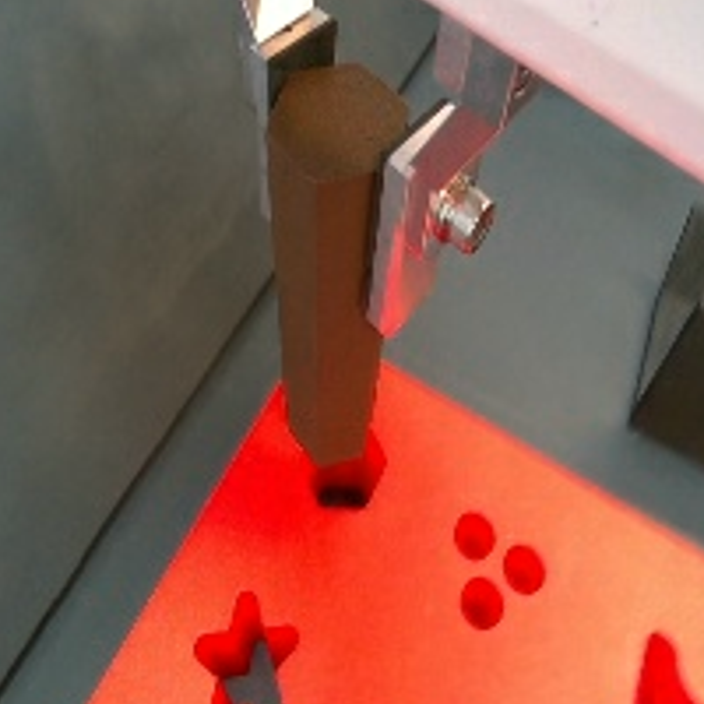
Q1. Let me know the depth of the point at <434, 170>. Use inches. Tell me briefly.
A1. Roughly 4.2 inches from the viewpoint.

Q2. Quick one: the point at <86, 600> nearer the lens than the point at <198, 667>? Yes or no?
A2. no

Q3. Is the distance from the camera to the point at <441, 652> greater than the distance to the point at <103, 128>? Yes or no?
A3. no

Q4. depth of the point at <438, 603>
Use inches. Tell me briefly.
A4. The point at <438, 603> sits about 8.2 inches away.

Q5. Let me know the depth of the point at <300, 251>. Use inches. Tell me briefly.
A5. It's about 5.0 inches away.

